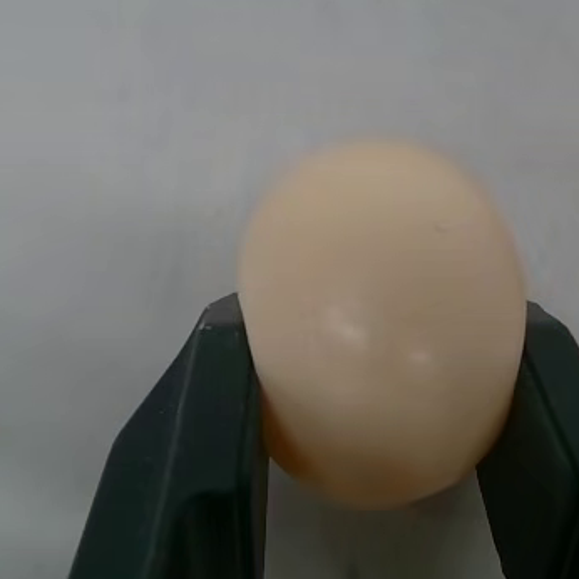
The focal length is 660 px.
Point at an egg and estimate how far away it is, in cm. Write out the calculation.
Position in the image: (384, 295)
Endpoints: (250, 346), (525, 297)
Apparent size = √((525 − 250)² + (346 − 297)²) = 279 px
Physical size ≈ 3.2 cm
Depth = focal length × physical size ÷ apparent size = 660 × 3.2 ÷ 279 = 7.6 cm
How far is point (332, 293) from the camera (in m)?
0.071
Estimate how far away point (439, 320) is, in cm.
6.9
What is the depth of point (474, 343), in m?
0.070
